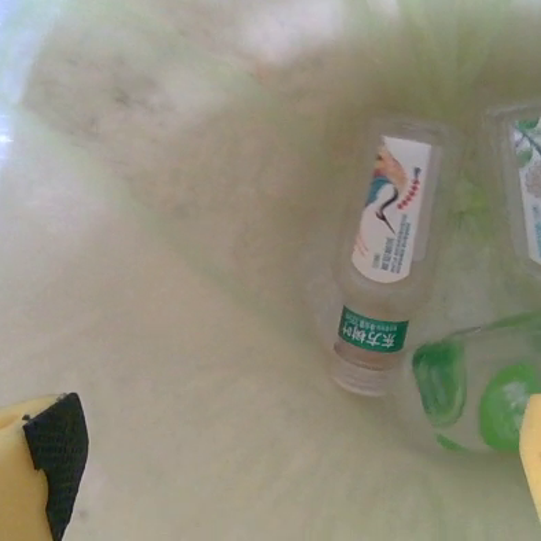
**Would the gripper still be short of the bin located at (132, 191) after advancing 20 cm in the direction it points? Yes or no?**
no

**Where does the bin sit, left or right, with respect to the gripper?**
left

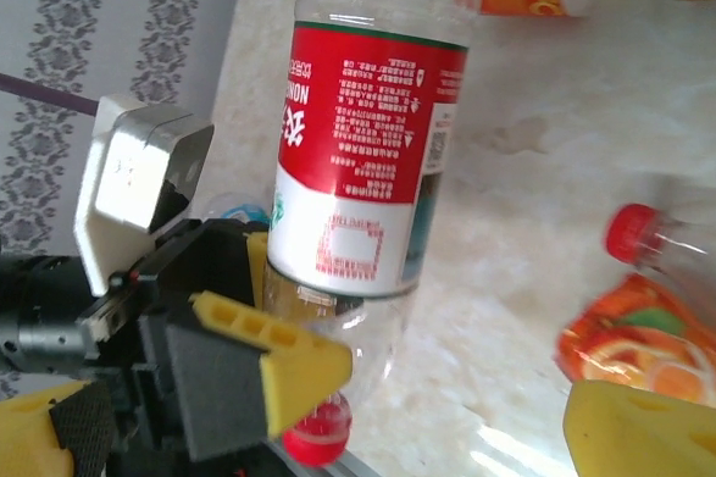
**Would the gripper still be short of the red-labelled bottle located at (686, 251) after advancing 20 cm in the direction it points? Yes or no?**
no

**Where does the red-labelled bottle located at (686, 251) sit, left or right, with respect to the gripper?**
right

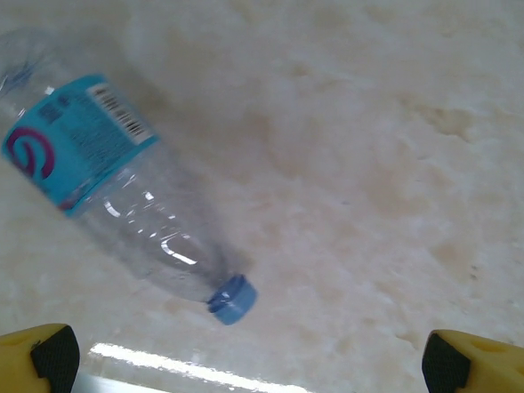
**Would the gripper still be short of the blue label after advancing 20 cm in the direction it points? Yes or no?**
no

**Where does the blue label sit, left or right, with respect to the gripper?**
left

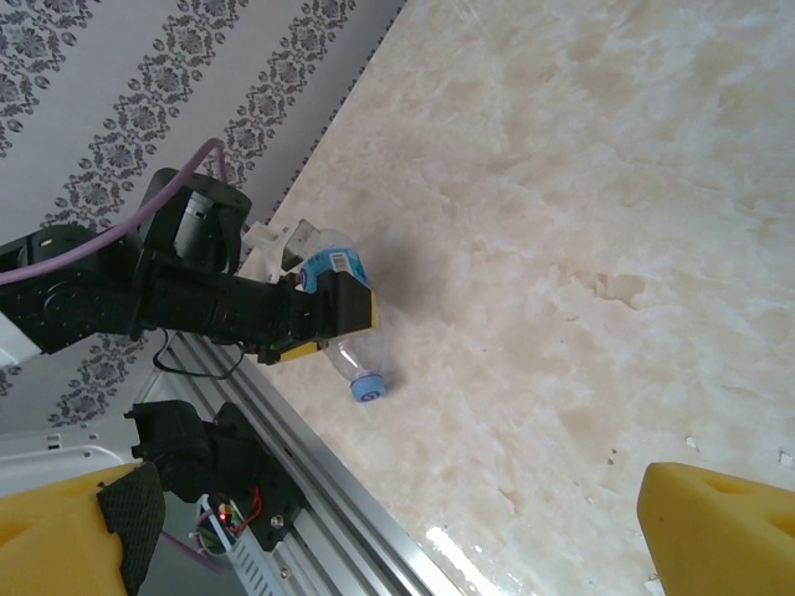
**Would the gripper still be short of the bottle located at (357, 354) after advancing 60 cm in the direction it points? Yes or no?**
no

**Where does the bottle located at (357, 354) sit, left or right, with respect to the gripper?**
left

